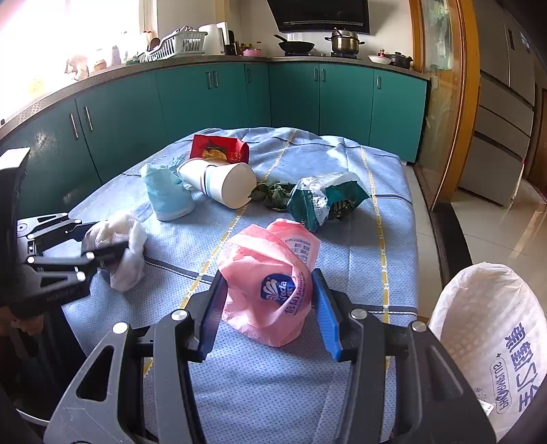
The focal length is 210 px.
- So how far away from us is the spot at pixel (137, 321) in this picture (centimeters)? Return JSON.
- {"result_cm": 13.5}
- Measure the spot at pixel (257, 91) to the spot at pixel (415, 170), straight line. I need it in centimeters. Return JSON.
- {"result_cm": 137.4}
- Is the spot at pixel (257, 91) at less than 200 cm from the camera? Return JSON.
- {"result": true}
